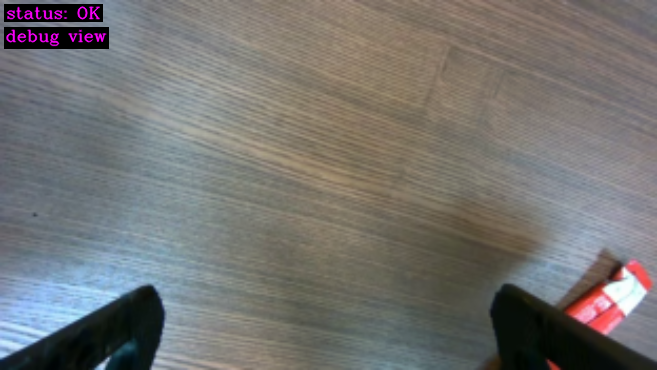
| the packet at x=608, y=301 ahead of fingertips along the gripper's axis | 3.7 inches. |
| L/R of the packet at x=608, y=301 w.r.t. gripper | Right. |
